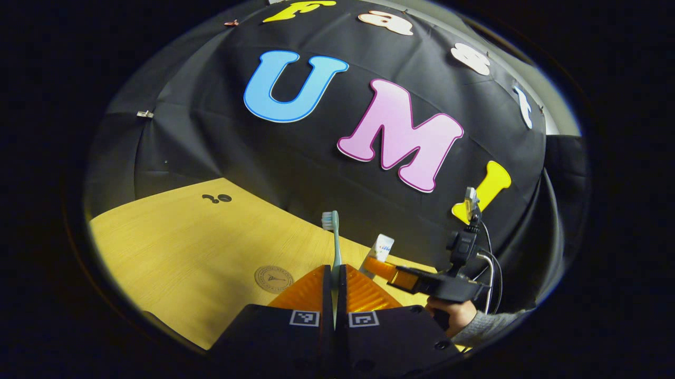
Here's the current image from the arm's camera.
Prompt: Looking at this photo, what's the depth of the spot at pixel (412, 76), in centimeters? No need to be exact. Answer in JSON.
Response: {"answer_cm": 37}

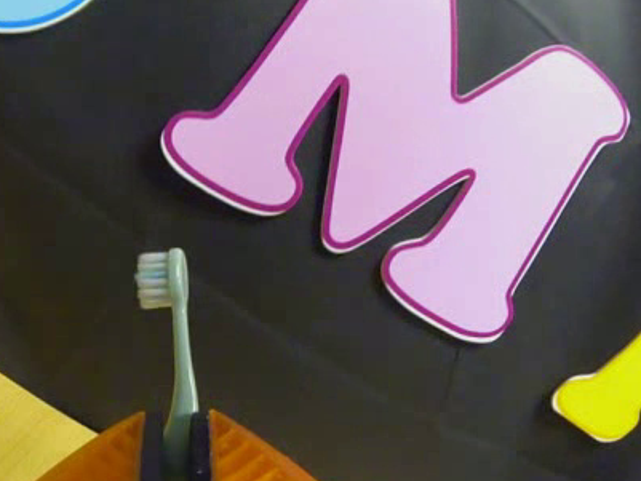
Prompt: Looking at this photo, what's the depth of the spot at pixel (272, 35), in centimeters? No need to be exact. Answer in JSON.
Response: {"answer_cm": 36}

